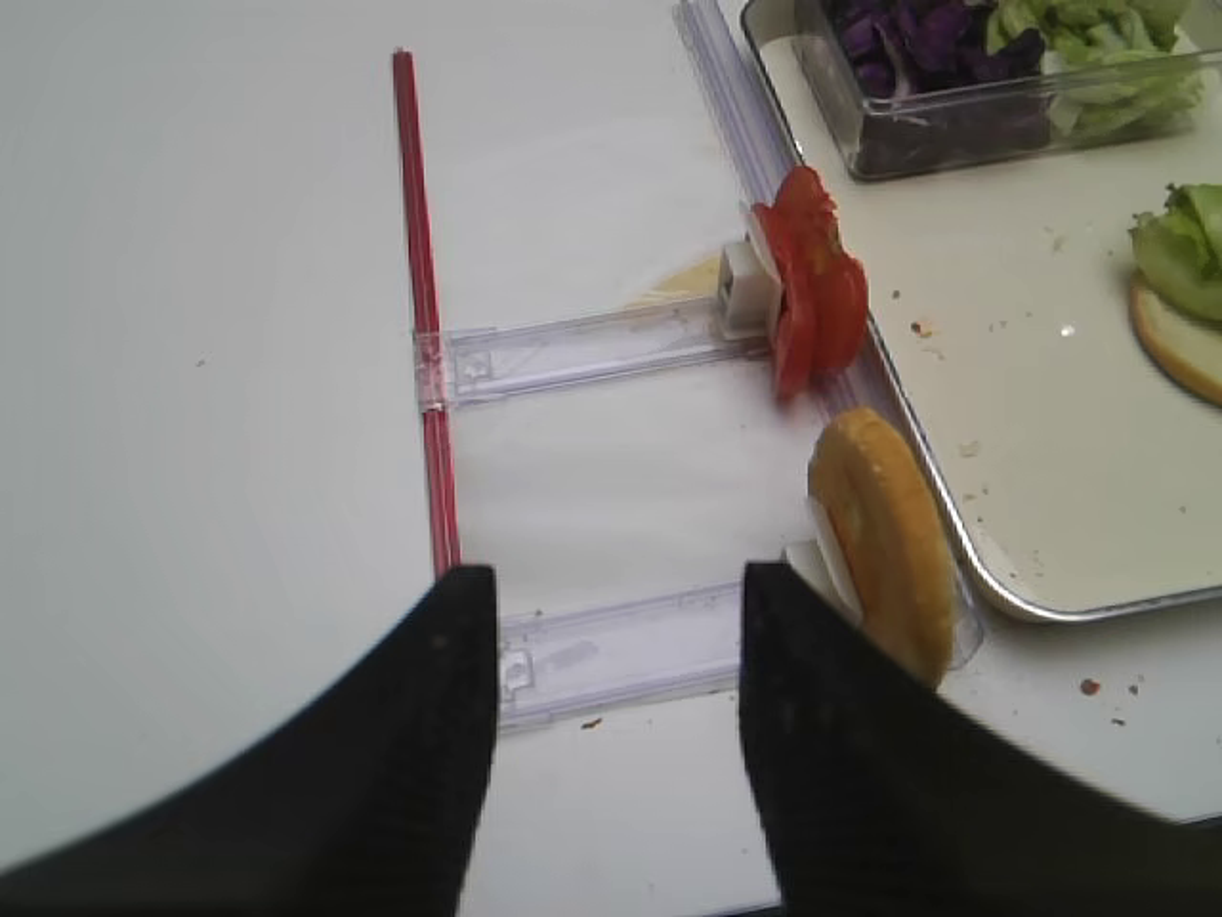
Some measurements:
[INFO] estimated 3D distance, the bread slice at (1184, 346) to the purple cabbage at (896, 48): 0.192 m
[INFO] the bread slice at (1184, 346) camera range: 0.382 m
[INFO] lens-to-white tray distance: 0.364 m
